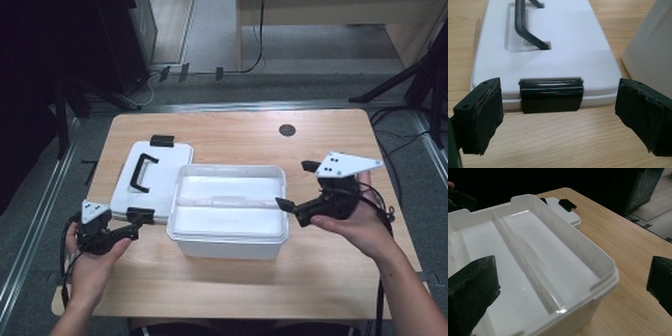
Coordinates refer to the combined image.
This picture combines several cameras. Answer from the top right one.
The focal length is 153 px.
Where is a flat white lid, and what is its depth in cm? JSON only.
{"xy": [563, 42], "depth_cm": 20.1}
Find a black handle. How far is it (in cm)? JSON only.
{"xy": [523, 26], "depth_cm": 17.6}
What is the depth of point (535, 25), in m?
0.217
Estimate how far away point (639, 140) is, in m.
0.164
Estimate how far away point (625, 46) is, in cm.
24.6
